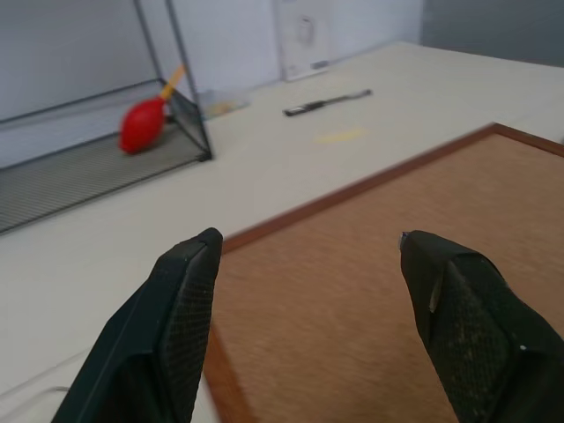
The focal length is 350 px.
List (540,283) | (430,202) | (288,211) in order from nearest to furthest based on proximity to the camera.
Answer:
1. (540,283)
2. (430,202)
3. (288,211)

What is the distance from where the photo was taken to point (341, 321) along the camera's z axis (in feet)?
0.73

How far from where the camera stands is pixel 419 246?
0.287 feet

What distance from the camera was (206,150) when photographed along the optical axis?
0.45 metres

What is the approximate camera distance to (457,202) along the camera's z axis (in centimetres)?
29.8

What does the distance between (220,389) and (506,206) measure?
26.1cm

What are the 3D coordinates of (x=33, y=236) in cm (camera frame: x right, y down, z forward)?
(-25.9, 2.1, 36.1)

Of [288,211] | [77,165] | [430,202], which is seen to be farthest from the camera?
[77,165]

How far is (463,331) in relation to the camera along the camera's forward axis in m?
0.07

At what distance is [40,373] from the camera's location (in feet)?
0.76

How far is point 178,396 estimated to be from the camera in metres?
0.07

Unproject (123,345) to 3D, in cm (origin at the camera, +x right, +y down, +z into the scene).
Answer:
(-2.7, 2.2, 5.9)

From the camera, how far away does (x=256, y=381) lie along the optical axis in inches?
7.83

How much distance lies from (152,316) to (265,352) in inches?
6.47

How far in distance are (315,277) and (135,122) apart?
13.49 inches

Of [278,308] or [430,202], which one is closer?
[278,308]

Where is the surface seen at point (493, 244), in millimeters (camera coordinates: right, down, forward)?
(158, 21, 255)

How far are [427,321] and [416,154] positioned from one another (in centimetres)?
33.6

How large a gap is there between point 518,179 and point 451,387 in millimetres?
308

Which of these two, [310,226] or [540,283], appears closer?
[540,283]

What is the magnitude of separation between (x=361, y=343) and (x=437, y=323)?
0.14m

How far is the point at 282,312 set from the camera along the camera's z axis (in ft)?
0.77

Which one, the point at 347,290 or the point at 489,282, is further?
the point at 347,290
